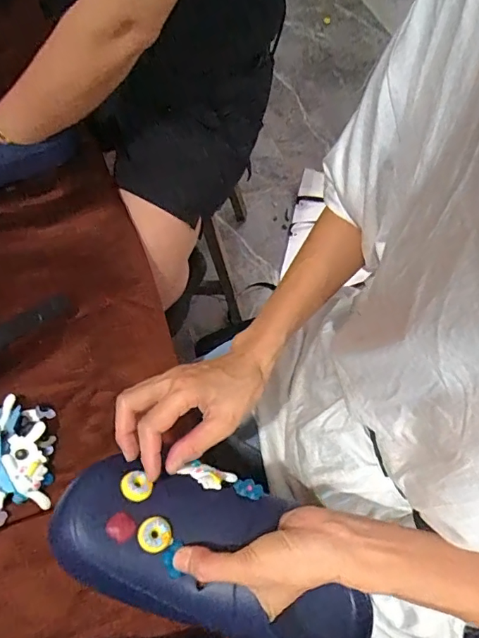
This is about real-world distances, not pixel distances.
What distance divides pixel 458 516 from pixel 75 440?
1.192 ft

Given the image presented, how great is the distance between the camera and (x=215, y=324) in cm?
128.3

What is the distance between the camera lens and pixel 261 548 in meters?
0.331

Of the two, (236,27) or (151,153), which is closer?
(236,27)

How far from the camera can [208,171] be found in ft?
2.365

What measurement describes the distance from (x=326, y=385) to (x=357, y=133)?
0.810 feet

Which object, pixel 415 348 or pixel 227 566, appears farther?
pixel 227 566

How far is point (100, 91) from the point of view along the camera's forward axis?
1.836 feet

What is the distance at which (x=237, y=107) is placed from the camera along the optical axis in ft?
2.276

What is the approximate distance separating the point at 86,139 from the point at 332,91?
4.388 ft

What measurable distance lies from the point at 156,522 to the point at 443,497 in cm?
20.7

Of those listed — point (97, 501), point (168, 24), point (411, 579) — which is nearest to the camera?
point (411, 579)

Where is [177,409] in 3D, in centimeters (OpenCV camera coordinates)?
(-4.8, 7.1, 36.3)

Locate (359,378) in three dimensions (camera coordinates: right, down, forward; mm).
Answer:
(94, 46, 363)

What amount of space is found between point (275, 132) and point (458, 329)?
148.0 cm

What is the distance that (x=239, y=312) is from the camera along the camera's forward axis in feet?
4.157

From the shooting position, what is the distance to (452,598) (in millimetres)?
313

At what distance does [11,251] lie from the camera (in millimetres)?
588

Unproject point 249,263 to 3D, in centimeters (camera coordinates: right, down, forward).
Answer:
(2.8, -16.2, 136.1)

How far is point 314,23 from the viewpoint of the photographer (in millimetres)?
1846

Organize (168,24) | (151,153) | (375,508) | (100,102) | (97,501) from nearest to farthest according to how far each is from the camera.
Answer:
(97,501)
(375,508)
(168,24)
(100,102)
(151,153)

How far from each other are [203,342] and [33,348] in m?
0.300

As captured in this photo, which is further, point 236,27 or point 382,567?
point 236,27
